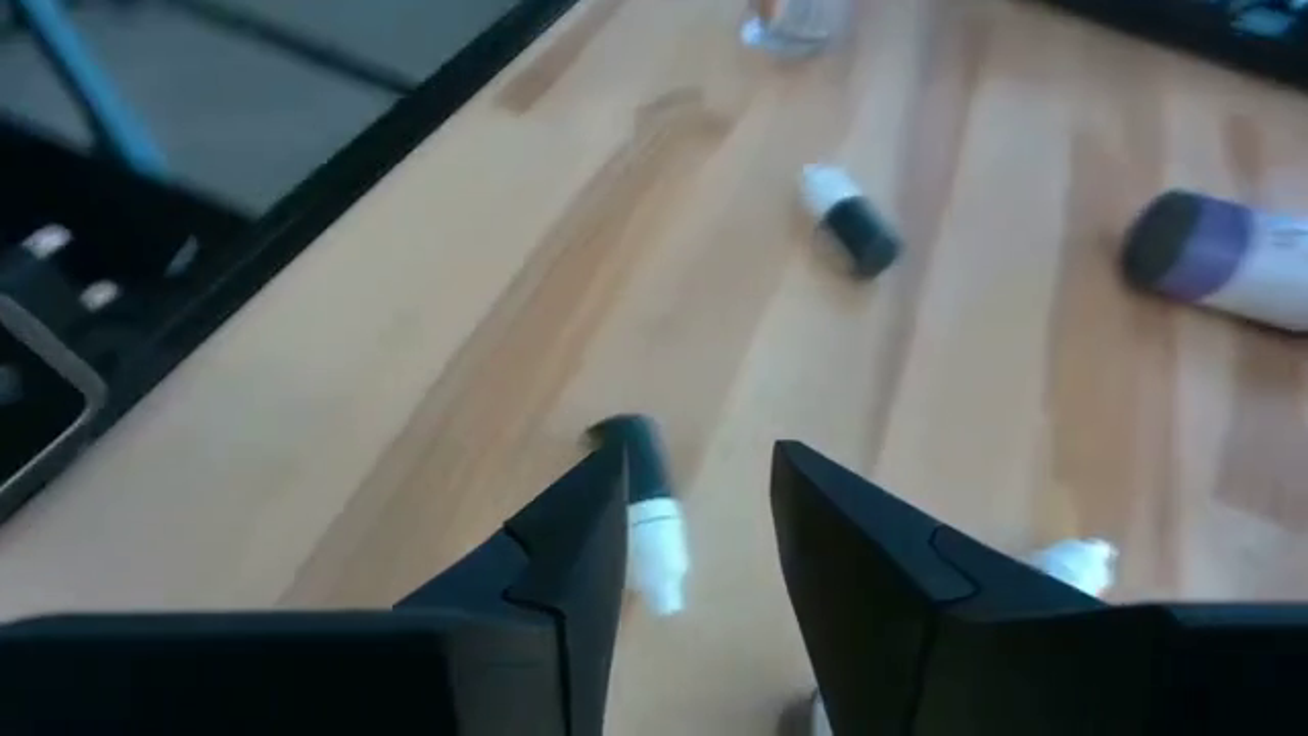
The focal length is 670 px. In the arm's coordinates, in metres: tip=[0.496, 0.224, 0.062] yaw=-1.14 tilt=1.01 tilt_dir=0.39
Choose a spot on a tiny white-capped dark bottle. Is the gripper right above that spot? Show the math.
Tiny white-capped dark bottle: pixel (648, 512)
Spot straight below the gripper: (679, 589)
Error right in the image ≈ -0.007 m
Error up in the image ≈ 0.015 m
Image right, in the arm's axes = (cos(yaw), sin(yaw)) = (cos(-1.14), sin(-1.14)) = (0.418, -0.909)
Image up, in the arm's axes = (-sin(yaw), cos(yaw)) = (0.909, 0.418)
Move = error right · image right + error up · image up = -0.007 · (0.418, -0.909) + 0.015 · (0.909, 0.418) = (0.011, 0.013) m
Target = tip + move = (0.496, 0.224) + (0.011, 0.013) = (0.507, 0.237) m
Distance to move = √(0.011² + 0.013²) = 0.017 m
Lined up (within 0.02 m)? 0.017 < 0.02, so yes
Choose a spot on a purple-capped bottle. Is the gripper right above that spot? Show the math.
Purple-capped bottle: pixel (1225, 256)
Spot straight below the gripper: (679, 589)
Error right in the image ≈ 0.185 m
Error up in the image ≈ 0.112 m
Image right, in the arm's axes = (cos(yaw), sin(yaw)) = (cos(-1.14), sin(-1.14)) = (0.418, -0.909)
Image up, in the arm's axes = (-sin(yaw), cos(yaw)) = (0.909, 0.418)
Move = error right · image right + error up · image up = 0.185 · (0.418, -0.909) + 0.112 · (0.909, 0.418) = (0.179, -0.121) m
Target = tip + move = (0.496, 0.224) + (0.179, -0.121) = (0.675, 0.103) m
Distance to move = √(0.179² + (-0.121)²) = 0.216 m
Lined up (within 0.02 m)? 0.216 ≥ 0.02, so no
